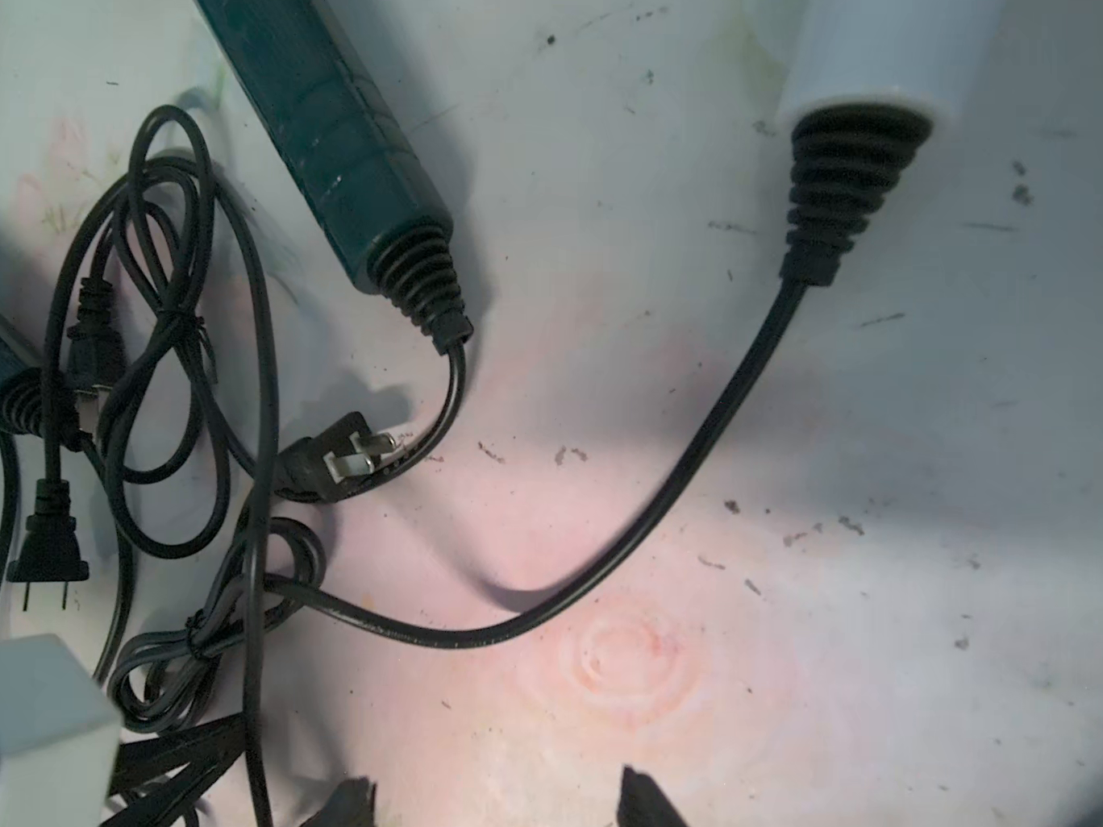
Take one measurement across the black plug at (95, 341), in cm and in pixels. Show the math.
Actual size ≈ 4.5 cm
Edges: (95, 277), (95, 392)
Apparent size = 392 - 277 = 115 px
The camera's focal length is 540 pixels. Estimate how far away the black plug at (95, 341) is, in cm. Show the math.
Depth = focal length * actual size / apparent size = 540 * 4.5 / 115 = 21.1 cm
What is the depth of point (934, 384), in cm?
12.2
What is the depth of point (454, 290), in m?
0.149
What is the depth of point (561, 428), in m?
0.158
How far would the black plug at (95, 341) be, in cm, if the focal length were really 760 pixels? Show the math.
Depth = focal length * actual size / apparent size = 760 * 4.5 / 115 = 29.7 cm
